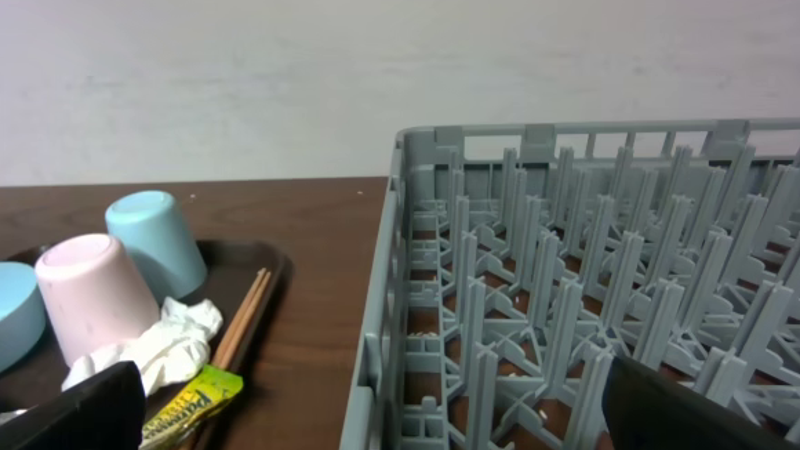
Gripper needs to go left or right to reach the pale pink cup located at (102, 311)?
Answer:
I'd say left.
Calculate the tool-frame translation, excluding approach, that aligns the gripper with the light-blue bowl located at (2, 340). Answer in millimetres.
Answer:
The sideways and vertical offset from the gripper's axis to the light-blue bowl located at (2, 340) is 270 millimetres to the left and 130 millimetres down.
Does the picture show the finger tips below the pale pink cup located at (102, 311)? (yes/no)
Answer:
Yes.
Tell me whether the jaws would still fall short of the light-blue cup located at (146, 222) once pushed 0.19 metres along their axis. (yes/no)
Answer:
yes
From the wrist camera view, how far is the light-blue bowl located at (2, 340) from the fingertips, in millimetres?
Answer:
The light-blue bowl located at (2, 340) is 352 millimetres away.
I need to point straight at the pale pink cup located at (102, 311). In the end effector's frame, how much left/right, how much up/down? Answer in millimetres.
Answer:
Aligning the claw with the pale pink cup located at (102, 311) in gripper coordinates takes 196 millimetres to the left and 109 millimetres down.
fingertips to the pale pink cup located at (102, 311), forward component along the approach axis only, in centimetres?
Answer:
Approx. 19.1 centimetres.
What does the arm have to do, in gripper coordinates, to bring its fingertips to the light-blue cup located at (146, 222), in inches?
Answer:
Using the gripper's own axes, the move from the fingertips to the light-blue cup located at (146, 222) is 7.5 inches to the left, 2.8 inches down and 10.4 inches forward.
